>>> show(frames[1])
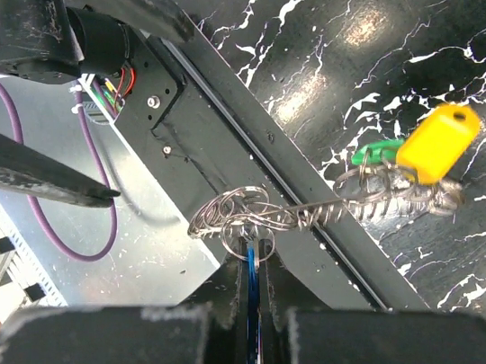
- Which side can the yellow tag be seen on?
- right
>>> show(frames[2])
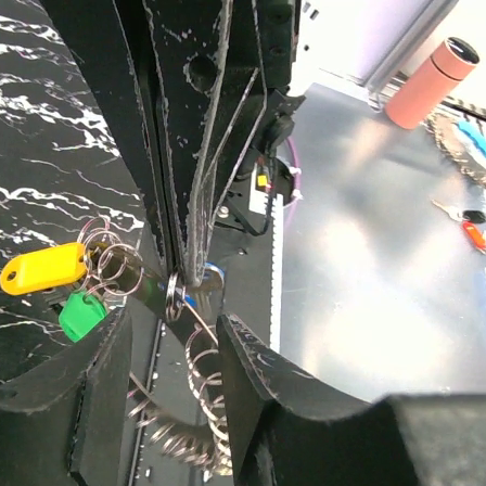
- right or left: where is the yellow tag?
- left
